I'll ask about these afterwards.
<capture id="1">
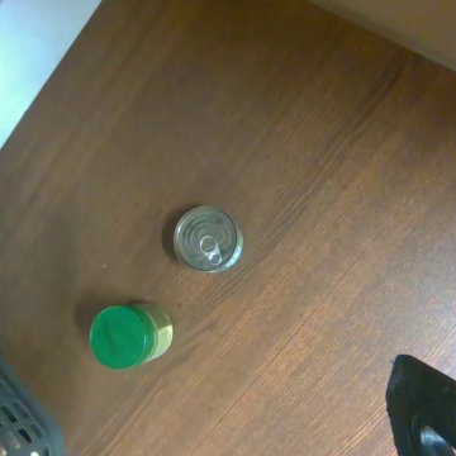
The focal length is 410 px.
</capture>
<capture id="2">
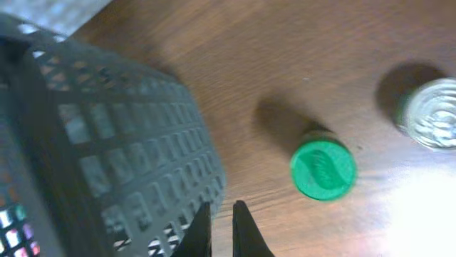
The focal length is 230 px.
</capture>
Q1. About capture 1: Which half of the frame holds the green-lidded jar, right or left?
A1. left

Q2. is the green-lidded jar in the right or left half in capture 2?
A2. right

